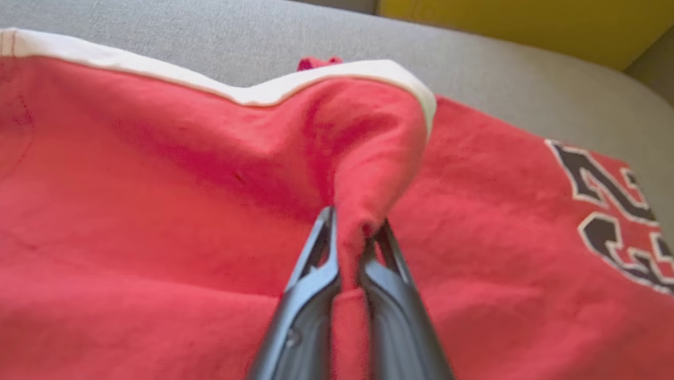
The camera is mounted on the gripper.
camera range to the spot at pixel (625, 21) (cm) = 38
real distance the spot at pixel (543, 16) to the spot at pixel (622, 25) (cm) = 8
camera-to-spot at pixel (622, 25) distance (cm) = 38
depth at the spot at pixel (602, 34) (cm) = 39
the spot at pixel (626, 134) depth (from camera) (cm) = 30
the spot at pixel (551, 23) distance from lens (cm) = 39
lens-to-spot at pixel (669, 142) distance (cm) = 31
